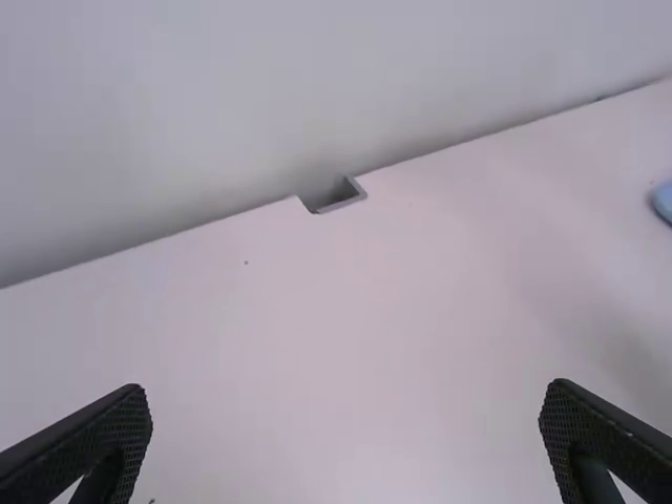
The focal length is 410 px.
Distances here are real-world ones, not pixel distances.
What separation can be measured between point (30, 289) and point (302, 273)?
0.20 meters

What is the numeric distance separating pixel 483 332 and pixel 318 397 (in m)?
0.15

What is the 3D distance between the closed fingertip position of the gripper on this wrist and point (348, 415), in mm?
197

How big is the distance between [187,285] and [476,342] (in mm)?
234

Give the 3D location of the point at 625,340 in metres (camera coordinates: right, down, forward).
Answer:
(0.250, 0.076, 0.362)

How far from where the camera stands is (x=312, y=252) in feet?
1.18

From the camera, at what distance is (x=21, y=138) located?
10.10 inches

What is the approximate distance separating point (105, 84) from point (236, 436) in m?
0.24

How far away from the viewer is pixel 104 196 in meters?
0.31

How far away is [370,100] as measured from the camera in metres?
0.41

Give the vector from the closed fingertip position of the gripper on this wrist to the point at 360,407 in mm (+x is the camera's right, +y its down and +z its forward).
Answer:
(10, 70, 187)

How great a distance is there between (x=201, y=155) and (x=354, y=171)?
181mm

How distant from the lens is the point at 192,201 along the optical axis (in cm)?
36.5

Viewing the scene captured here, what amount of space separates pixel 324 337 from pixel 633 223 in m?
0.40

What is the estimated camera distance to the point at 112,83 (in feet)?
0.87

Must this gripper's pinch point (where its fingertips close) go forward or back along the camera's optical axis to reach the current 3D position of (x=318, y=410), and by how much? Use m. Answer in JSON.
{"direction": "forward", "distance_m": 0.181}

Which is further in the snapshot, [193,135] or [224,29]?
[193,135]

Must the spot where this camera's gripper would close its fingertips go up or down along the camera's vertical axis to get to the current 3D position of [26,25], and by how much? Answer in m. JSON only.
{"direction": "up", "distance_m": 0.161}

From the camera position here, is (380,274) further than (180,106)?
Yes

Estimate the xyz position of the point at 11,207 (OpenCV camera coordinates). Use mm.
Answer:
(-230, -34, 280)

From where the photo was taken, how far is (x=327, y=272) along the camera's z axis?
1.142 ft

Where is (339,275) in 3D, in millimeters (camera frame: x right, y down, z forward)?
(-5, 17, 349)

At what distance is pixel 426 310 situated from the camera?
34.3cm

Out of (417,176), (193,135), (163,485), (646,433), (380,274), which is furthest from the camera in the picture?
(417,176)

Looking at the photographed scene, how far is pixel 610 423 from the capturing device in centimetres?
7.1

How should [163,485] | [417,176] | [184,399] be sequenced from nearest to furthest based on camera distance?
[163,485] < [184,399] < [417,176]

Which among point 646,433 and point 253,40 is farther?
point 253,40
